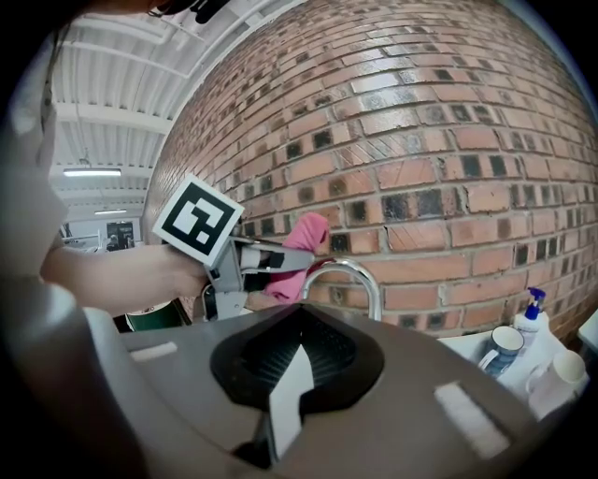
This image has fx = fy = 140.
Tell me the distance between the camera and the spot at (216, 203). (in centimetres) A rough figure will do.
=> It's about 12 centimeters away.
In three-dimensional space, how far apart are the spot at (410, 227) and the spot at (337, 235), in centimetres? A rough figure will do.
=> 15 centimeters or so.
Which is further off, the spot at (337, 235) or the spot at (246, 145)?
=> The spot at (246, 145) is more distant.
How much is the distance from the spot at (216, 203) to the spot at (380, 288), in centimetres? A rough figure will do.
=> About 32 centimeters apart.
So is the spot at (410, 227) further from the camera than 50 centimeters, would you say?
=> no
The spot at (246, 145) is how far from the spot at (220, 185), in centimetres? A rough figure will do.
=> The distance is about 19 centimeters.
